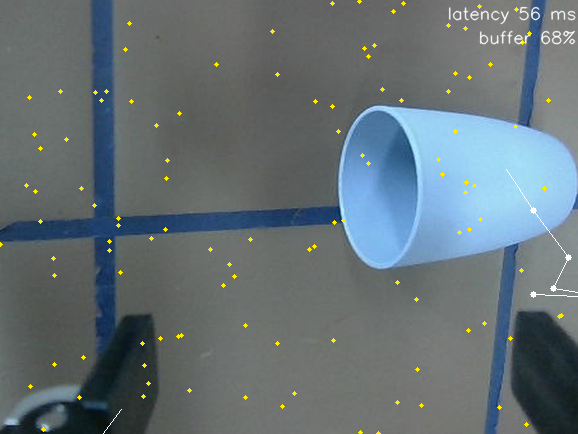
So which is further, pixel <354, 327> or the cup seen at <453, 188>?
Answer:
My answer is pixel <354, 327>.
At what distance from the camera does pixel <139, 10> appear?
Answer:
27.5 cm.
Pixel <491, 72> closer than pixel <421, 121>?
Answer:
No
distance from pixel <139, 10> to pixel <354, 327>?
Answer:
I get 20.6 cm.
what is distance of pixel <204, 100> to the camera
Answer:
I'd estimate 29.3 cm.
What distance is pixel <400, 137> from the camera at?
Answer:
31.0 cm, roughly.
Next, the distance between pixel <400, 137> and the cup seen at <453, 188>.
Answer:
Looks like 6.3 cm.
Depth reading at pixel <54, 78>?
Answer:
Approximately 27.2 cm.
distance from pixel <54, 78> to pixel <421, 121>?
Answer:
Roughly 16.8 cm in a straight line.
